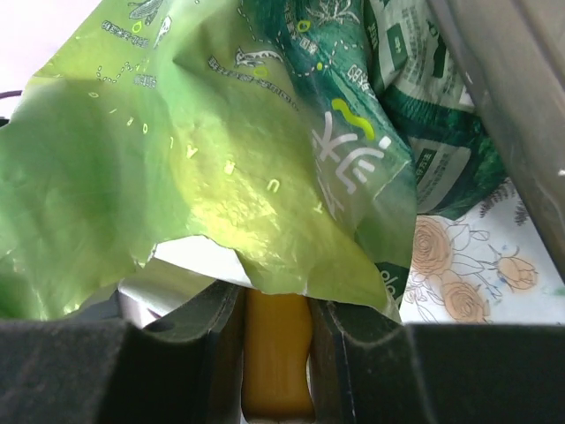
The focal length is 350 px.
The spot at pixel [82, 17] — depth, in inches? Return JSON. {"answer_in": 19}
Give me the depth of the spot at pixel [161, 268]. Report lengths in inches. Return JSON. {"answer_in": 4}
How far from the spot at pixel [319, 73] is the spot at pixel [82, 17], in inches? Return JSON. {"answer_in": 20}
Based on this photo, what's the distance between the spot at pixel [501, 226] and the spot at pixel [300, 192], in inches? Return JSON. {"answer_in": 6}
